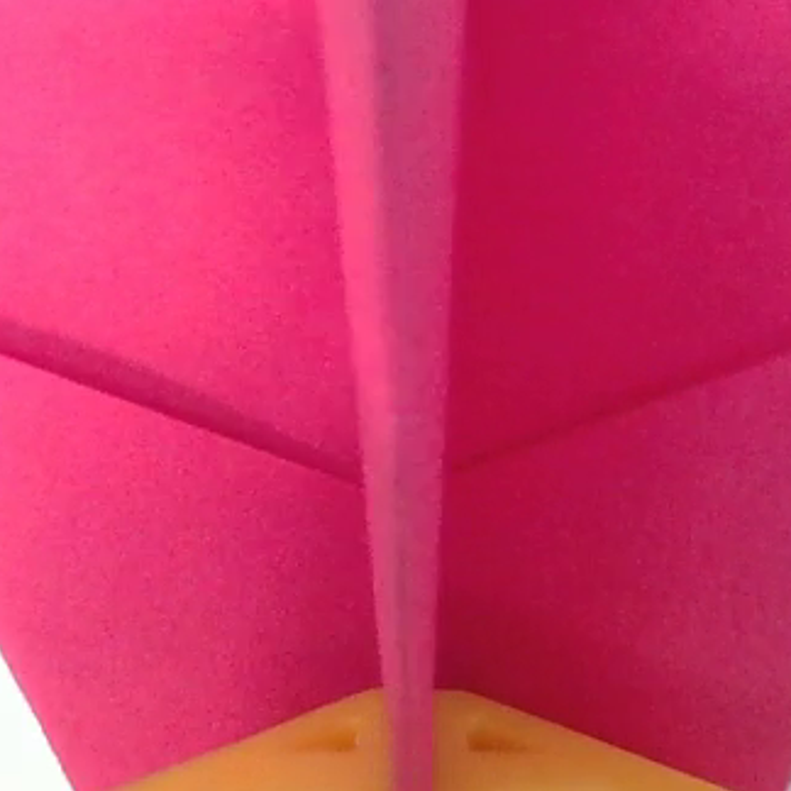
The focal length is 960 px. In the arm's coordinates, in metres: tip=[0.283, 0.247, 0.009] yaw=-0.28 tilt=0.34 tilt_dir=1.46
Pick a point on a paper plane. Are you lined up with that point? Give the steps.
Paper plane: pixel (657, 267)
Where the gripper would land: (420, 725)
Gap right in the image ≈ 0.019 m
Gap up in the image ≈ 0.045 m
Image right, in the arm's axes = (cos(yaw), sin(yaw)) = (cos(-0.28), sin(-0.28)) = (0.961, -0.276)
Image up, in the arm's axes = (-sin(yaw), cos(yaw)) = (0.276, 0.961)
Move = gap right × image right + gap up × image up = 0.019 × (0.961, -0.276) + 0.045 × (0.276, 0.961) = (0.031, 0.038) m
Goal = tip + move = (0.283, 0.247) + (0.031, 0.038) = (0.314, 0.285) m
Distance to move = √(0.031² + 0.038²) = 0.049 m
Lined up (within 0.02 m)? 0.049 ≥ 0.02, so no
